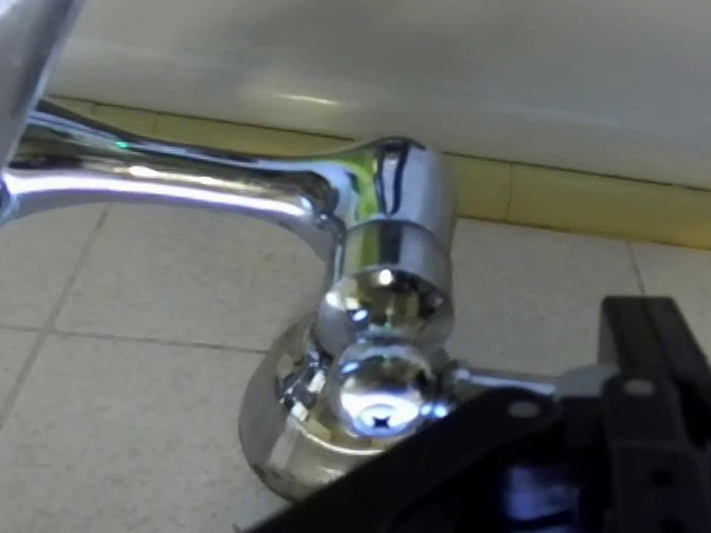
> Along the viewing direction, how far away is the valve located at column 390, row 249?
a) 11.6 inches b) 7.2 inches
b
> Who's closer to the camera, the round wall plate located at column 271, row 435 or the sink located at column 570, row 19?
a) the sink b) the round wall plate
b
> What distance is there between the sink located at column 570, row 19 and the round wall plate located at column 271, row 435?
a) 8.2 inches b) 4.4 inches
a
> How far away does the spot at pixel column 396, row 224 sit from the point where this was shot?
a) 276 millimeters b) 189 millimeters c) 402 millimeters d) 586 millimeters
b
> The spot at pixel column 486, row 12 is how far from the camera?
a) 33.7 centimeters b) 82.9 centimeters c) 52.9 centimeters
a
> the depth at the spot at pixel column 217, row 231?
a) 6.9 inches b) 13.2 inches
b
